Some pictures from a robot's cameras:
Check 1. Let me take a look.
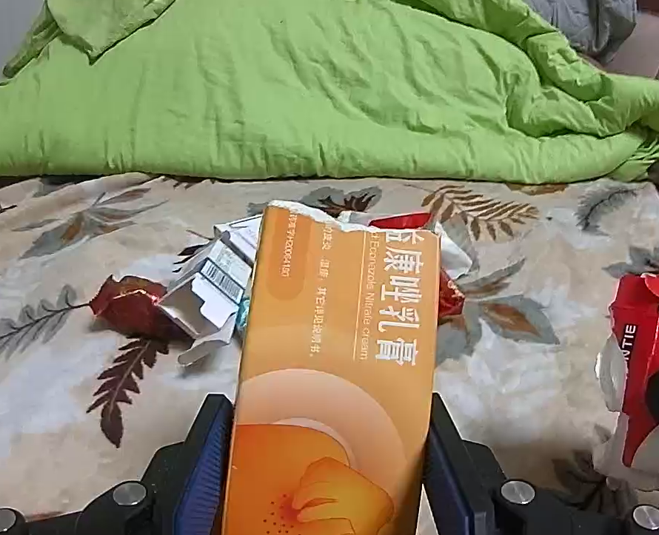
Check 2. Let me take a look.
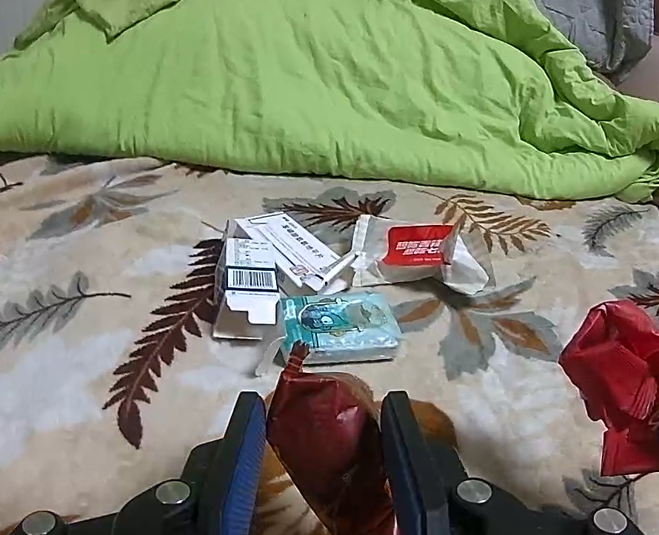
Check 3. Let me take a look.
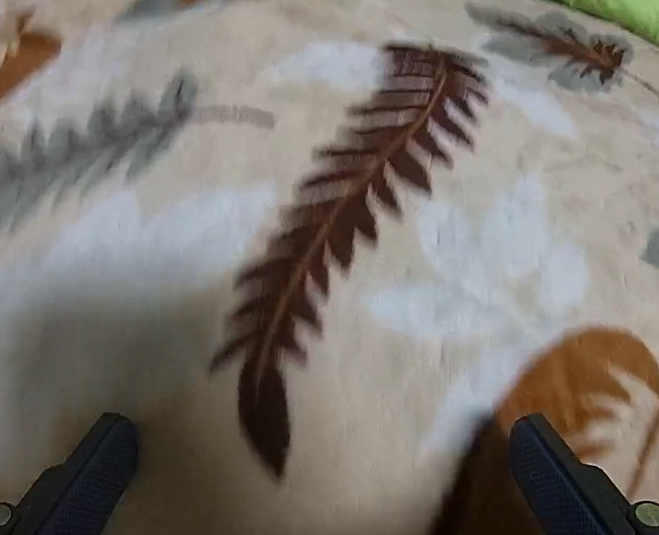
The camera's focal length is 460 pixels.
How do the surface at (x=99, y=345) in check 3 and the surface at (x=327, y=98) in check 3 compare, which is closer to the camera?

The nearer one is the surface at (x=99, y=345) in check 3.

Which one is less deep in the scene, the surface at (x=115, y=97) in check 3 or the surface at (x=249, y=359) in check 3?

The closer one is the surface at (x=249, y=359) in check 3.

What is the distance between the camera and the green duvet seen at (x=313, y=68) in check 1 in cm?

I'd say 60.7 cm.

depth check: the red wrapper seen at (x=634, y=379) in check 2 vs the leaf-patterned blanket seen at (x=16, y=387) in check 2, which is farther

The farther one is the leaf-patterned blanket.

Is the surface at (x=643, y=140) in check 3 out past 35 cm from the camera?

No

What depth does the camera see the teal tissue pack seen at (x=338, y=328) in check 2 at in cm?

Roughly 29.0 cm from the viewpoint.

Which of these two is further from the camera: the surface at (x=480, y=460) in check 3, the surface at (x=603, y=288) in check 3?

Farther: the surface at (x=603, y=288) in check 3

